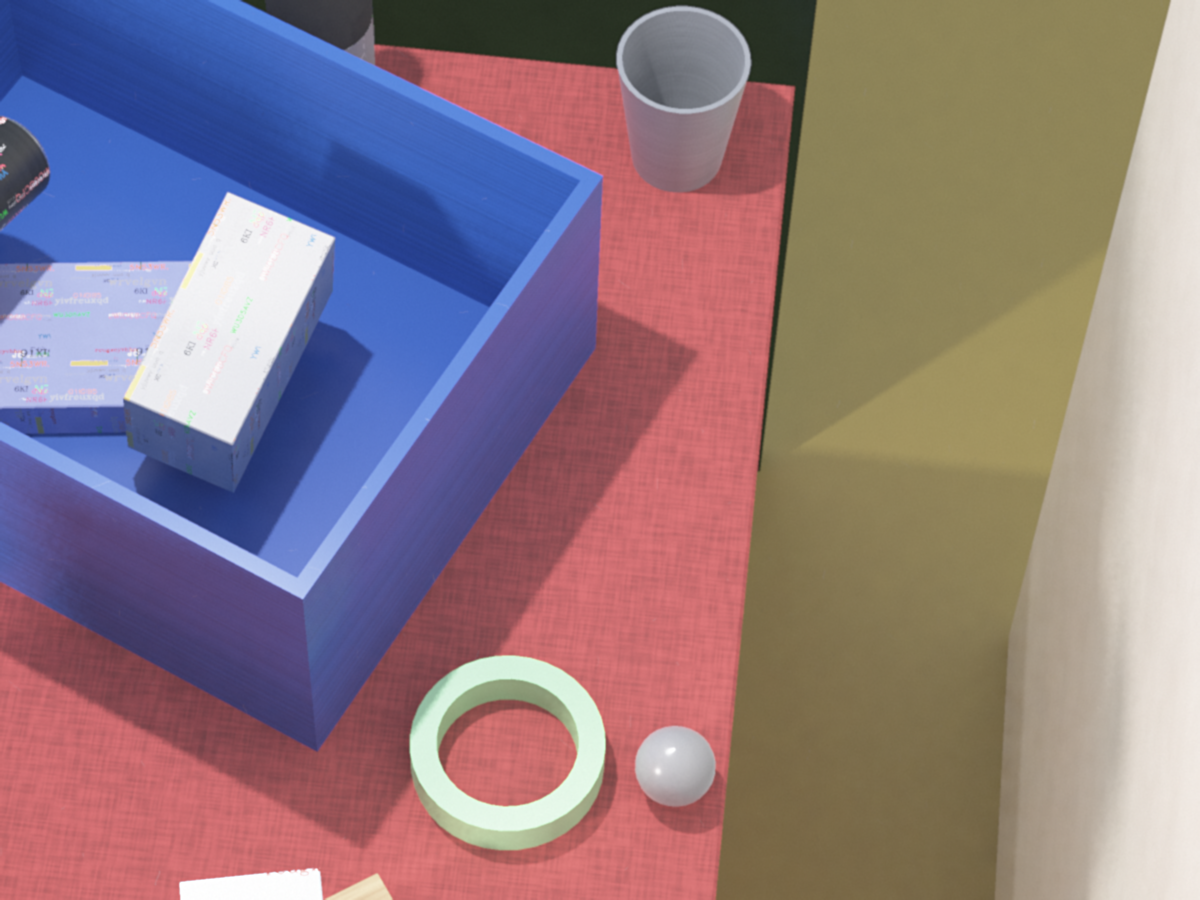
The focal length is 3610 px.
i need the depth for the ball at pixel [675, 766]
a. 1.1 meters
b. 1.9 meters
b

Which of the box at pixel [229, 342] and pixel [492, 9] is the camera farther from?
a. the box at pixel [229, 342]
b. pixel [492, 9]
b

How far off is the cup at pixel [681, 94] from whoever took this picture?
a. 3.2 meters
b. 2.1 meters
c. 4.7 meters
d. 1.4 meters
b

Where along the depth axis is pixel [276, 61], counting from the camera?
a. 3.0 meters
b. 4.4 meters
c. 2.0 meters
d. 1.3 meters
c

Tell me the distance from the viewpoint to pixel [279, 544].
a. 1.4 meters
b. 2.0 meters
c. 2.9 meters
b

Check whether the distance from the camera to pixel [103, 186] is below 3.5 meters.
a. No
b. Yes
b

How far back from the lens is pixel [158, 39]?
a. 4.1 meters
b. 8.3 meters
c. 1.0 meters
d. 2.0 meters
d

